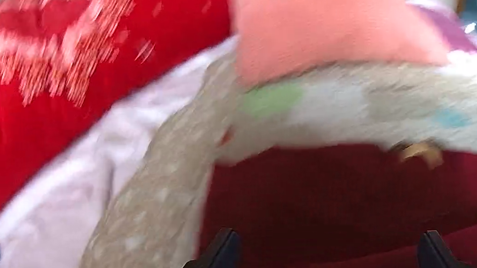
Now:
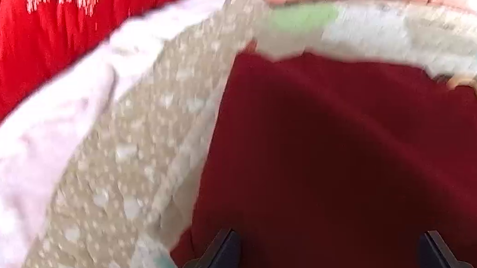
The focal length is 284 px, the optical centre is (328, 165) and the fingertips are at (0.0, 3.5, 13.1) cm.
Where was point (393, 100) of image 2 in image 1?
[349, 185]
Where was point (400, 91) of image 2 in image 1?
[359, 171]
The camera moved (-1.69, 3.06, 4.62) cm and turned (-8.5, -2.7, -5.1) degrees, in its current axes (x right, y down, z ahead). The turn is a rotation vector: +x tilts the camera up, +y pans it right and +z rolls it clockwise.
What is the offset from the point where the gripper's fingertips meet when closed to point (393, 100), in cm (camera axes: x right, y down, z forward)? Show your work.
In image 1: (349, 185)
Lens distortion: small
With the camera's turn undone = (349, 185) rotated by (8.5, 2.7, 5.1) degrees = (363, 145)
Disparity in y = 145 - 100 = 45 px
Pixels from centre = 145 - 165 = -20 px
Depth = (focal length * move down - pixels from centre * move ahead) / disparity = (284 * 3.06 - (-20) * 4.62) / 45 = (869.04 - (-92.4)) / 45 = 961.44 / 45 = 21.4 cm
Right of the camera: about 5.1 cm
Down from the camera: about -5.1 cm
Offset = (right, down, depth) - fingertips = (5.1, -5.1, 21.4) - (0.0, 3.5, 13.1) = (5.1, -8.6, 8.3) cm
If I closed now, would that point be between the fingertips? no
